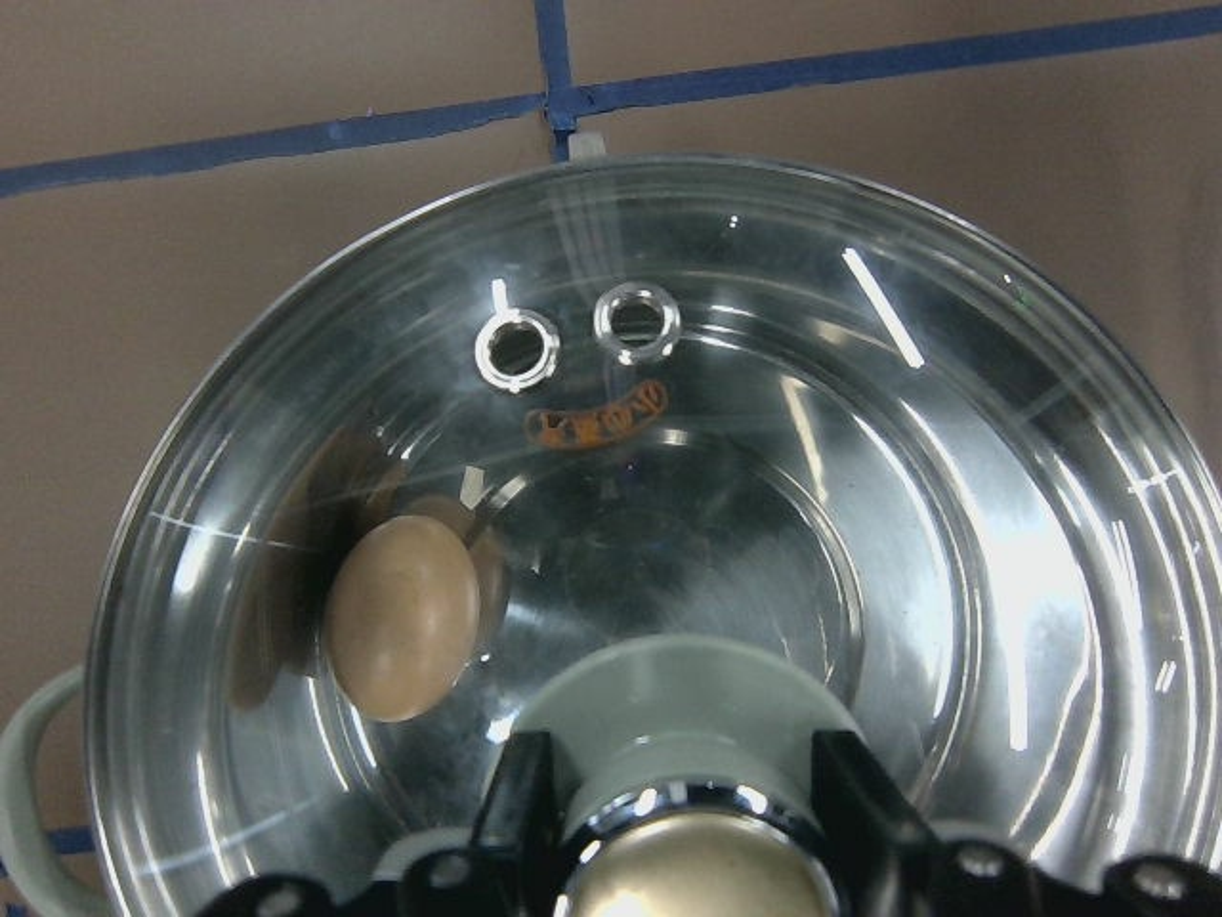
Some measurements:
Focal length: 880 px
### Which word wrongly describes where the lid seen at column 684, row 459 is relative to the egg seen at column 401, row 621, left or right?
left

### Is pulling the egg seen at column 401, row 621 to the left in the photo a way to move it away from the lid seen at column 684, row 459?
yes

